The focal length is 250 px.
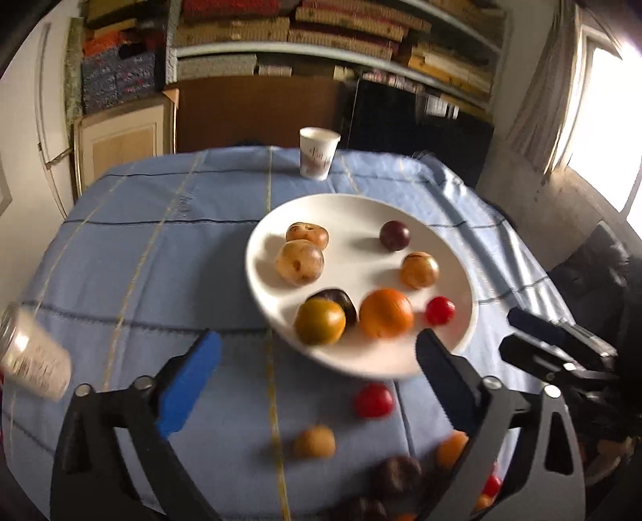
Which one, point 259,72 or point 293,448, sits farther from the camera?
point 259,72

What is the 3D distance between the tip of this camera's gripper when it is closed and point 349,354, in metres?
0.083

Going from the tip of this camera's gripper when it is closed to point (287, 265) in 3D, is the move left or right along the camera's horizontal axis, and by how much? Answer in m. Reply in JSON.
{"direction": "left", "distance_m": 0.027}

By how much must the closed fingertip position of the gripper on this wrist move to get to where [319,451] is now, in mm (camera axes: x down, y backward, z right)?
(93, -2, 2)

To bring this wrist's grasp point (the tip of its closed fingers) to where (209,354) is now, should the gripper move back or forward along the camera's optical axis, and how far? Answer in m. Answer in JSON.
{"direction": "back", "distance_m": 0.033}

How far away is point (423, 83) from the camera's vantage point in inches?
42.39

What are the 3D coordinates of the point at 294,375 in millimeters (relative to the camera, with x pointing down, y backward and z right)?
(93, -191, -19)

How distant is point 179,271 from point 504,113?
185.1cm

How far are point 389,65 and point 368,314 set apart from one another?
53.66 inches

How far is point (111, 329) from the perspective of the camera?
0.585ft

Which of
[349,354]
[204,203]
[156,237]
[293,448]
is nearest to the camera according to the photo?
[293,448]

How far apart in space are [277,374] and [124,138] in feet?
4.300

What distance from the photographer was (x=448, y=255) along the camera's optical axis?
0.965 feet

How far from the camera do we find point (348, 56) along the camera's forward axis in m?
0.895

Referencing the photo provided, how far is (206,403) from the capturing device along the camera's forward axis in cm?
16.0

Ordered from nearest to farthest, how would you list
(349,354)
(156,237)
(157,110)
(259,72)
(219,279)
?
(349,354) → (219,279) → (156,237) → (157,110) → (259,72)

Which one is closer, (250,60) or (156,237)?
(156,237)

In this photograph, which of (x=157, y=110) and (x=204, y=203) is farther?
(x=157, y=110)

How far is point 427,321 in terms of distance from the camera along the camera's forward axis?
0.764 feet

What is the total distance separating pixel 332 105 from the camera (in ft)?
3.433

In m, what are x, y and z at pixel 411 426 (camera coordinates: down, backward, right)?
(0.139, -0.168, 0.080)

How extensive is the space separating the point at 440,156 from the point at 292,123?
861mm

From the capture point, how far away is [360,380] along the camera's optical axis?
0.641 feet

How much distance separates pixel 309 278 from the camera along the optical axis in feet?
0.755

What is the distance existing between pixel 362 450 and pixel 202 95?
1.327 meters

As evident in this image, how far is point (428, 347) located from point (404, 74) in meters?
1.455

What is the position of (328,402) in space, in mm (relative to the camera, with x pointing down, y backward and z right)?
(113, -178, 9)
